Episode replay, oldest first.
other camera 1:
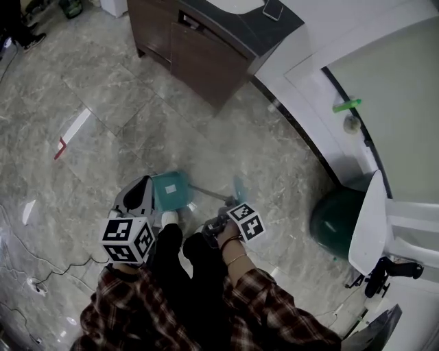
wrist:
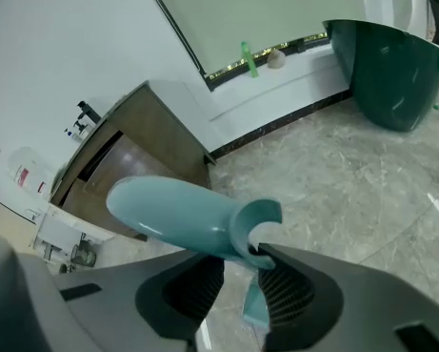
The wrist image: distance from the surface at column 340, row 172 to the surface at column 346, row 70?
~0.640 m

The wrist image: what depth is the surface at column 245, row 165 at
~1.036 m

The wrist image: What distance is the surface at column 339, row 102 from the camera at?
~0.912 m

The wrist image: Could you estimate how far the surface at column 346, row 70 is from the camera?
~0.548 m

